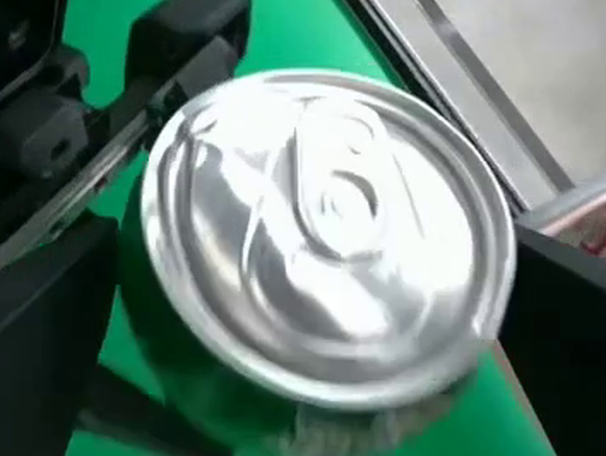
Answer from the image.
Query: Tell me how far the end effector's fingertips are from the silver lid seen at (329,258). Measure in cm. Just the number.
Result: 4.2
